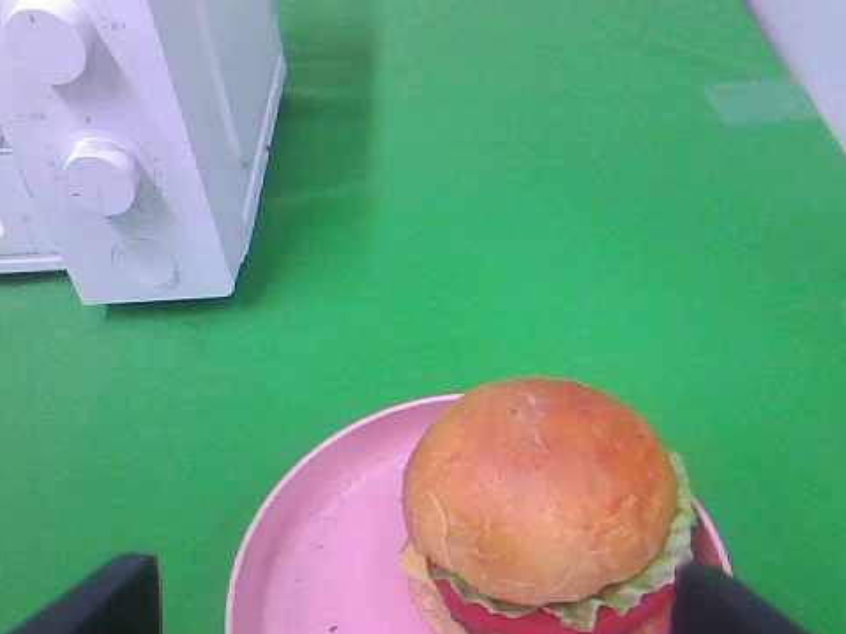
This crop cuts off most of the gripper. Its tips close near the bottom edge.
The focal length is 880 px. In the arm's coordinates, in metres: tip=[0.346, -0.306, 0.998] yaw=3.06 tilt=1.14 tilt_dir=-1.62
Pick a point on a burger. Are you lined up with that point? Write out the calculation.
Burger: pixel (546, 532)
Going straight down, the gripper lands: below the image
Offset right in the image ≈ 0.038 m
Offset up in the image ≈ 0.127 m
Image right, in the arm's axes = (cos(yaw), sin(yaw)) = (cos(3.06), sin(3.06)) = (-0.997, 0.082)
Image up, in the arm's axes = (-sin(yaw), cos(yaw)) = (-0.082, -0.997)
Move = offset right × image right + offset up × image up = 0.038 × (-0.997, 0.082) + 0.127 × (-0.082, -0.997) = (-0.048, -0.124) m
New position = tip + move = (0.346, -0.306) + (-0.048, -0.124) = (0.298, -0.430) m
Length of the move = √((-0.048)² + (-0.124)²) = 0.133 m
Lined up (within 0.02 m)? 0.133 ≥ 0.02, so no
